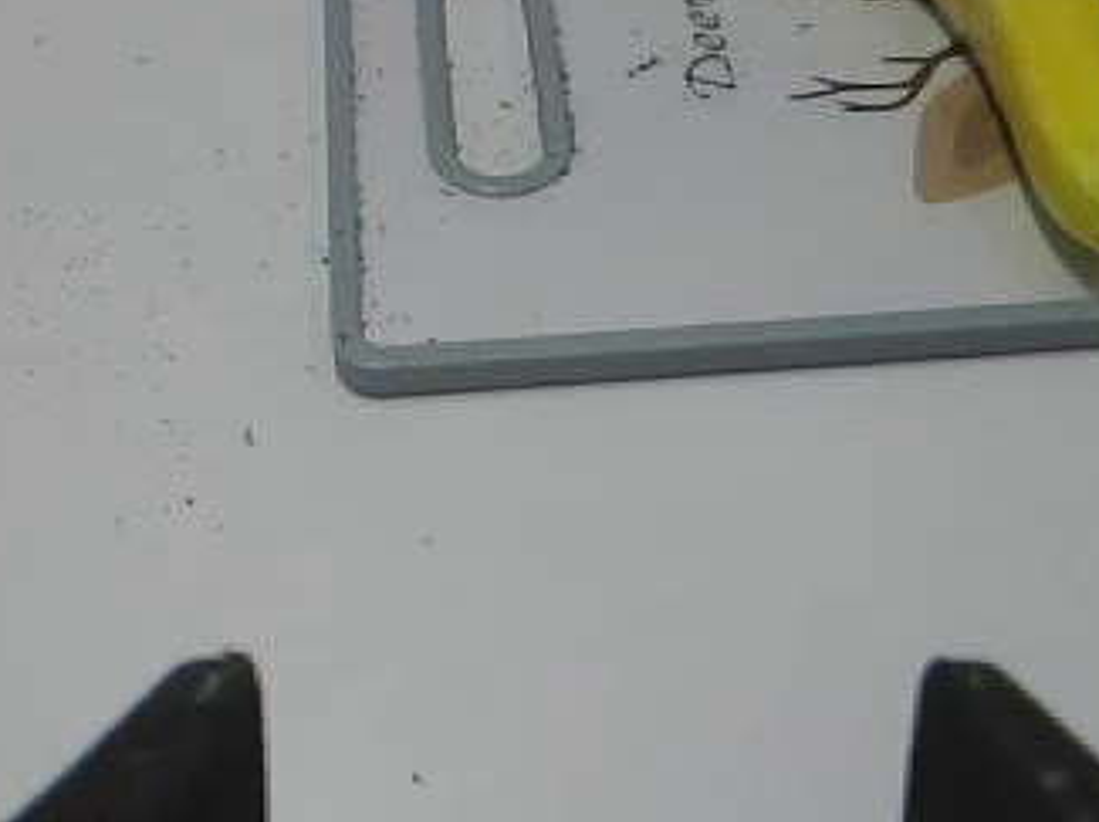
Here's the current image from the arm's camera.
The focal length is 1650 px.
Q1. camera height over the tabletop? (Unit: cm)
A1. 33.0

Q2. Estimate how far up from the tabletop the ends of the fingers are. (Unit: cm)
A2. 21.6

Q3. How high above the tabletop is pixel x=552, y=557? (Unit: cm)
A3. 0.0

